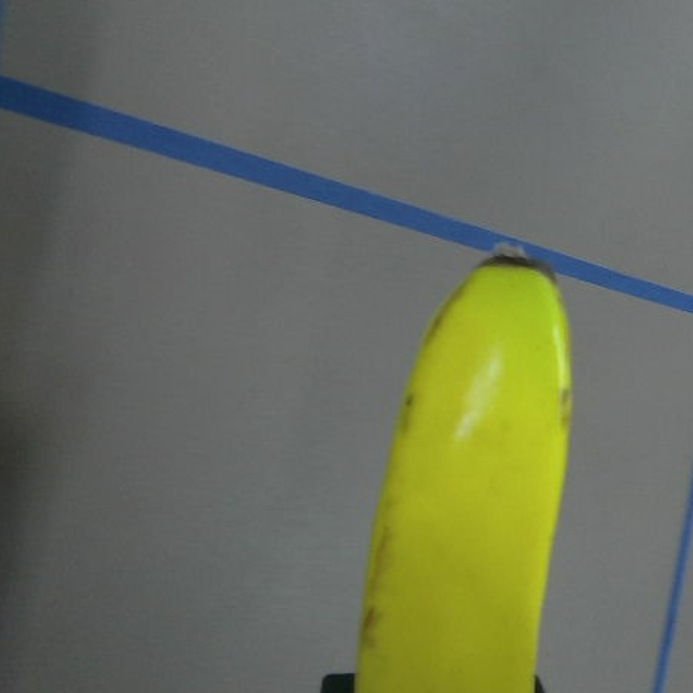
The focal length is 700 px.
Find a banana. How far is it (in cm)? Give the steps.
Location: (466, 517)
Edges: (388, 464), (561, 489)
Span in the image = sqrt((561 - 388)**2 + (489 - 464)**2) = 175 px
Physical span ~ 3.3 cm
Distance from the camera = focal length * physical span / span in the image = 700 * 3.3 / 175 = 13.2 cm
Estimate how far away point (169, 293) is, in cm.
25.6
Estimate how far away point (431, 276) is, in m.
0.315
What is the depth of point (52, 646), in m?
0.247
